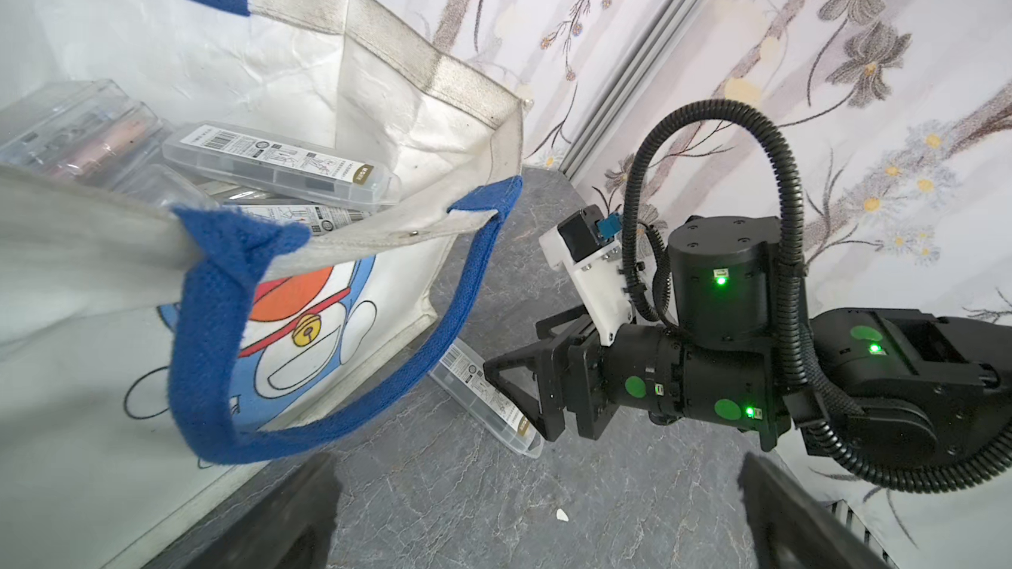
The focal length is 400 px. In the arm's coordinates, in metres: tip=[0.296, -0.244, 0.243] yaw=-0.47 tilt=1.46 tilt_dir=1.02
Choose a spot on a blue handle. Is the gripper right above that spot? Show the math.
Blue handle: pixel (239, 241)
Where the gripper would land: below the picture
Error right in the picture ~ -0.084 m
Error up in the picture ~ 0.036 m
Picture right, in the arm's axes = (cos(yaw), sin(yaw)) = (cos(-0.47), sin(-0.47)) = (0.892, -0.453)
Picture up, in the arm's axes = (-sin(yaw), cos(yaw)) = (0.453, 0.892)
Move = error right * picture right + error up * picture up = -0.084 * (0.892, -0.453) + 0.036 * (0.453, 0.892) = (-0.059, 0.070) m
Target = tip + move = (0.296, -0.244) + (-0.059, 0.070) = (0.237, -0.174) m
Distance to move = sqrt((-0.059)**2 + 0.070**2) = 0.092 m
Lined up (within 0.02 m)? 0.092 >= 0.02, so no
